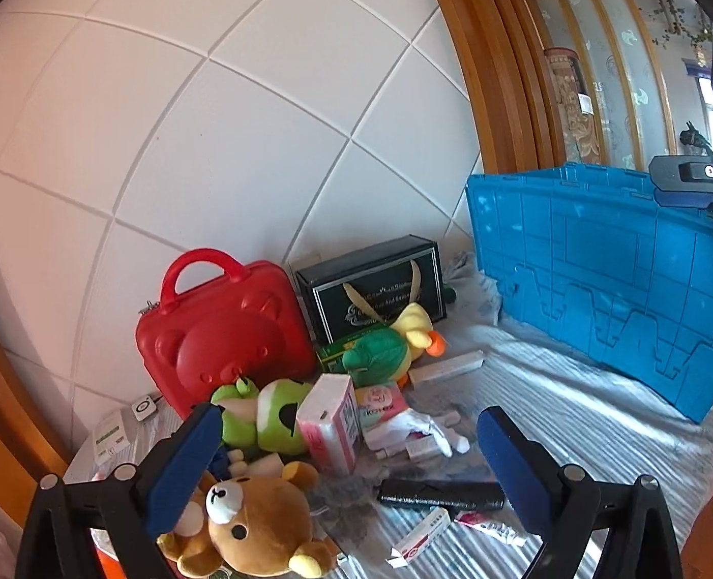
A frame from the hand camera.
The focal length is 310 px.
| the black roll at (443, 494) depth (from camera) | 28 centimeters |
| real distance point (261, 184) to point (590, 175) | 81 centimeters |
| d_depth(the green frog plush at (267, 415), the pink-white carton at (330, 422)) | 6 centimeters |
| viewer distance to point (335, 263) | 63 centimeters |
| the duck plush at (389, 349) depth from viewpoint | 46 centimeters |
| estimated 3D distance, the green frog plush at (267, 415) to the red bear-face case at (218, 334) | 16 centimeters |
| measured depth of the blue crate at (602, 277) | 34 centimeters |
